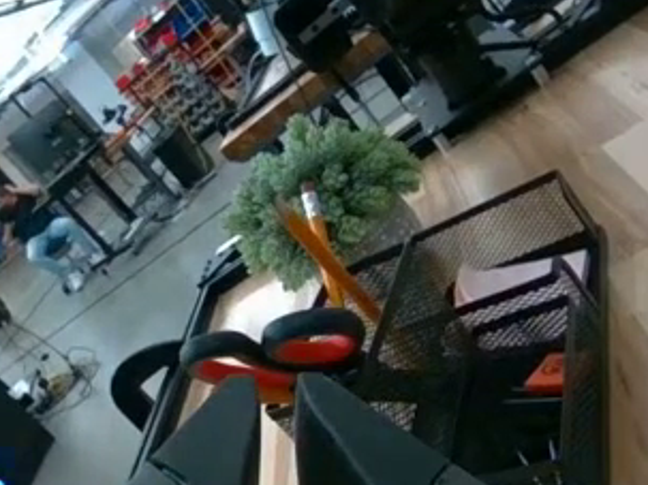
The spot at pixel <542, 54> or the spot at pixel <67, 445>, farther from camera?
A) the spot at pixel <67, 445>
B) the spot at pixel <542, 54>
A) the spot at pixel <67, 445>
The spot at pixel <287, 338> or the spot at pixel <178, 304>, farther from camera?
A) the spot at pixel <178, 304>
B) the spot at pixel <287, 338>
A) the spot at pixel <178, 304>
The spot at pixel <640, 278> or the spot at pixel <86, 227>, farther from camera?
A) the spot at pixel <86, 227>
B) the spot at pixel <640, 278>
A) the spot at pixel <86, 227>
What distance separates the spot at pixel <1, 424> from the camera?
A) 5.30 m
B) 3.55 m
C) 2.38 m
D) 1.59 m
B) 3.55 m
